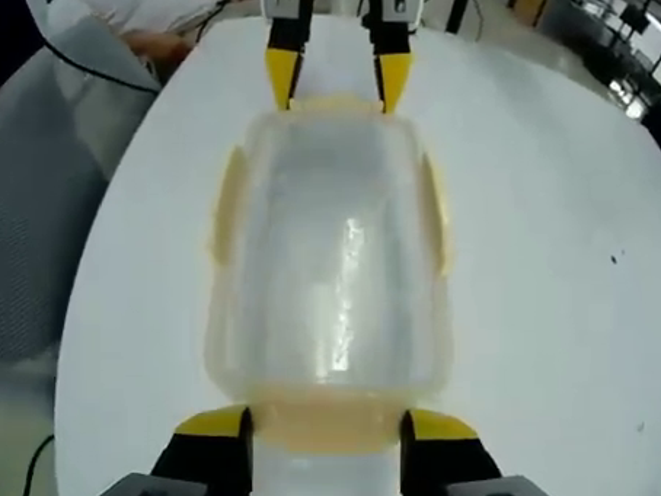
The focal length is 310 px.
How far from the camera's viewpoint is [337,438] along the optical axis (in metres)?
0.11

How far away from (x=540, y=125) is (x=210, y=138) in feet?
1.46

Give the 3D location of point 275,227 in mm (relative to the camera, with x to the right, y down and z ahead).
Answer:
(-35, -13, 196)

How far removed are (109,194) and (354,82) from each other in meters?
0.31

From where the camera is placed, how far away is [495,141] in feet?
1.05

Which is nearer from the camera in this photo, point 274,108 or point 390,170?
point 390,170

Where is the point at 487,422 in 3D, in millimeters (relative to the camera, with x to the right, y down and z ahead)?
(119, 128, 183)

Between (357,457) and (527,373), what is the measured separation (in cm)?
15.3

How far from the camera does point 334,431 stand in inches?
4.35

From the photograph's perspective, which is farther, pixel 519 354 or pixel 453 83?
pixel 453 83

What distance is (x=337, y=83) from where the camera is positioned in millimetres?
345

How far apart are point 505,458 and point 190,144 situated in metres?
0.41

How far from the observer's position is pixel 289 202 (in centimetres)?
20.2

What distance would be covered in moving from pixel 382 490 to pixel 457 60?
57.4 cm

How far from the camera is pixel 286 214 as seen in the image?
199 millimetres

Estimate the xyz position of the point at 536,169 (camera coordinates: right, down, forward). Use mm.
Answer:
(249, -101, 307)

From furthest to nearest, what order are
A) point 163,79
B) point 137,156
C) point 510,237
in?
1. point 163,79
2. point 137,156
3. point 510,237

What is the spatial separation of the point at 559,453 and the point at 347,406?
0.23 meters

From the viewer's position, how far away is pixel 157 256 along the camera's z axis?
0.23 meters

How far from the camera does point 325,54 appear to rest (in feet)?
1.26

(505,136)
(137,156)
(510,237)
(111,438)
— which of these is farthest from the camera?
(505,136)

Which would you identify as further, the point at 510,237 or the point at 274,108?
the point at 274,108

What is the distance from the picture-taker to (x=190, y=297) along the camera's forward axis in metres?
0.22
